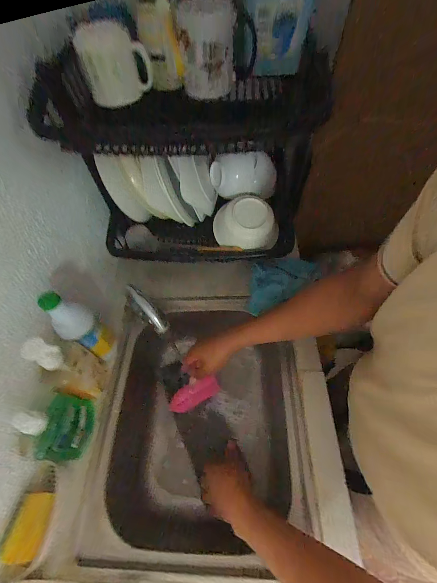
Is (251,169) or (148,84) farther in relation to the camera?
(251,169)

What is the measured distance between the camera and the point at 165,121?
43.9 centimetres

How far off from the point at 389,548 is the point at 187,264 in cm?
58.2

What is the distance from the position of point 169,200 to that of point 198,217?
3.42 inches

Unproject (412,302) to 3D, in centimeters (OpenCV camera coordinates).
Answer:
(16.8, 1.0, 22.2)

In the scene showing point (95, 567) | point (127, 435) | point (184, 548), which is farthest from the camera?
point (127, 435)

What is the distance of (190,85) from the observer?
388 millimetres

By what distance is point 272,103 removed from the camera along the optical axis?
0.397m

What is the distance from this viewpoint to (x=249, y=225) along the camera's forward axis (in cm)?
55.6

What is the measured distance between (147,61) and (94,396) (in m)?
0.554

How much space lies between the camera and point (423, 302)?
20.8cm

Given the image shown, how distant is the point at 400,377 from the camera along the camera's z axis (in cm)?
24.1

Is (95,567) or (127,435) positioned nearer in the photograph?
(95,567)

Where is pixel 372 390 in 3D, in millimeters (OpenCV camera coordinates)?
(178, 115, 295)

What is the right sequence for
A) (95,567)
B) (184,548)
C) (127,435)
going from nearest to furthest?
(95,567) < (184,548) < (127,435)

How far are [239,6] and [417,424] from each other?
454 mm

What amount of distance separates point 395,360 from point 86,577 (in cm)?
52.5

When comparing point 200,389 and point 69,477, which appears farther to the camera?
point 200,389

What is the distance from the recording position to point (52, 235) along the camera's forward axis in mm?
475

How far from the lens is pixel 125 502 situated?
21.72 inches

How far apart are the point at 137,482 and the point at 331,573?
17.47 inches

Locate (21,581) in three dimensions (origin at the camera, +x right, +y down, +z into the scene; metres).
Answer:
(-0.268, 0.394, 0.348)

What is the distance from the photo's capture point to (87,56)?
1.150 feet
